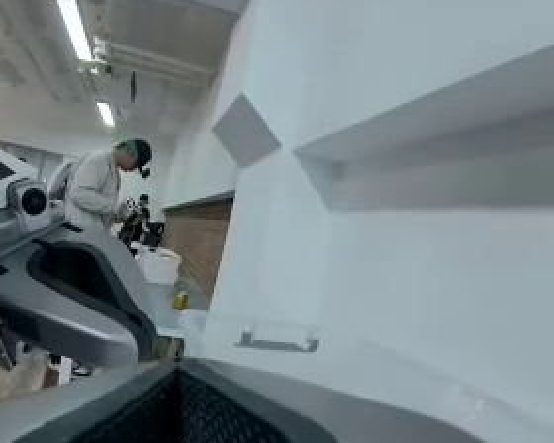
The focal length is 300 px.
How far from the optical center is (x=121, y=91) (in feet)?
11.705

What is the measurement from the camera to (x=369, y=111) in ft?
1.983

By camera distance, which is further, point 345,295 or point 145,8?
point 145,8

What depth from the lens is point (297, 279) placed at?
88.5cm

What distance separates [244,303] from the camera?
880 mm

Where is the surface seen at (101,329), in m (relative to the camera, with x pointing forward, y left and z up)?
(0.117, 0.078, -0.052)

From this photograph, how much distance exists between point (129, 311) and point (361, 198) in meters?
0.765

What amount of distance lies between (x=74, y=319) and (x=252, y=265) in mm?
786

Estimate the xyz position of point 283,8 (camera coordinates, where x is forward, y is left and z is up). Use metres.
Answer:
(0.900, -0.063, 0.700)

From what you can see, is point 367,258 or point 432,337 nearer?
point 432,337

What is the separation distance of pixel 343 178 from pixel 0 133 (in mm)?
6303

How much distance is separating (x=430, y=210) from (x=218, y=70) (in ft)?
9.318

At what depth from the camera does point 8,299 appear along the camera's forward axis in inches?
4.19

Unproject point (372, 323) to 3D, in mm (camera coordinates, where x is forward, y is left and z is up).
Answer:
(690, -225, -228)

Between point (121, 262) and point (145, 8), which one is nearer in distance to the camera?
point (121, 262)

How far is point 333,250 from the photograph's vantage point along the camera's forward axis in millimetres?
895

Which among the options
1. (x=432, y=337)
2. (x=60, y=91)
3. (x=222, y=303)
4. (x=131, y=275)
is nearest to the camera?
(x=131, y=275)

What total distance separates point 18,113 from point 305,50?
19.775 ft

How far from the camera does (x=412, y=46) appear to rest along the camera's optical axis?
1.686 feet

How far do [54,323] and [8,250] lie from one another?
65 mm

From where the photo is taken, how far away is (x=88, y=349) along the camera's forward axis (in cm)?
11.6

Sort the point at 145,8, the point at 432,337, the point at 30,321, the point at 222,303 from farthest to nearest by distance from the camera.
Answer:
the point at 145,8
the point at 222,303
the point at 432,337
the point at 30,321

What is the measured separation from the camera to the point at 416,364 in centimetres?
55.4
